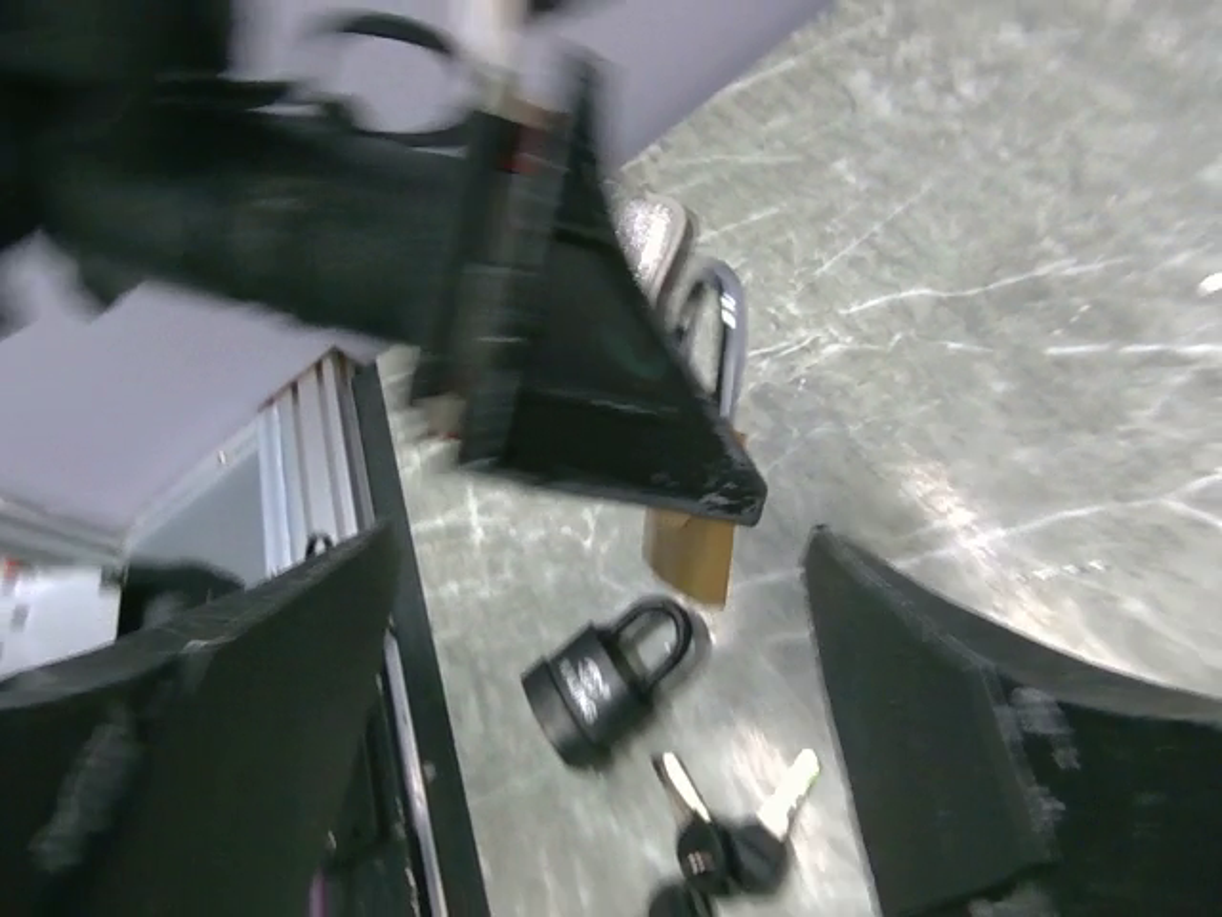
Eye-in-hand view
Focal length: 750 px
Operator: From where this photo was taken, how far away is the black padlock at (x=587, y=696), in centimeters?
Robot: 35.8 cm
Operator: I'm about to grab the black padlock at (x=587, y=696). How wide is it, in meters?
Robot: 0.052 m
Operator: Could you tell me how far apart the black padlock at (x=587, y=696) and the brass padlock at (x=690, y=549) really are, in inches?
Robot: 6.0 in
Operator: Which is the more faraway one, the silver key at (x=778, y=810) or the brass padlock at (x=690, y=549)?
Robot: The silver key
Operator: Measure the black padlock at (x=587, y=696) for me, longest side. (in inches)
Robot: 3.4 in
